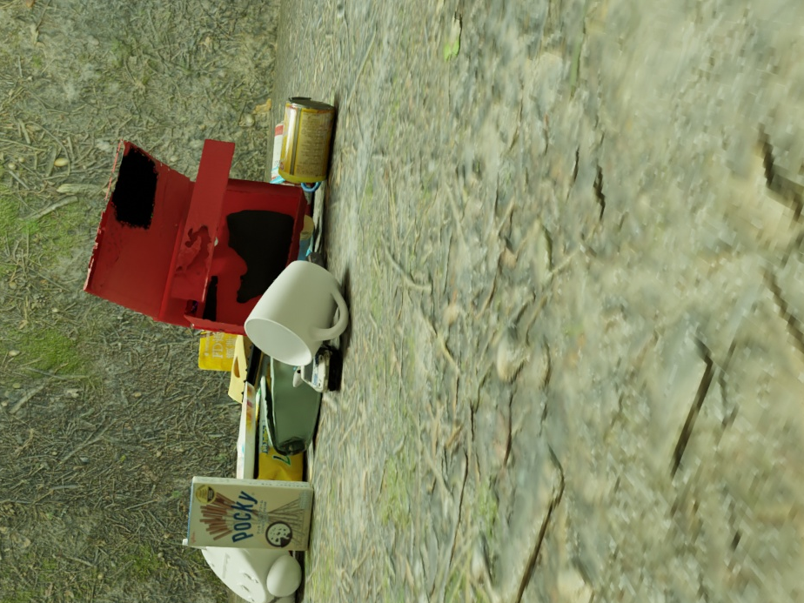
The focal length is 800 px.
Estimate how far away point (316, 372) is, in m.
0.87
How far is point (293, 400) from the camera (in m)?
1.00
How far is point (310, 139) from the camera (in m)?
1.04
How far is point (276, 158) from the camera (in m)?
1.22
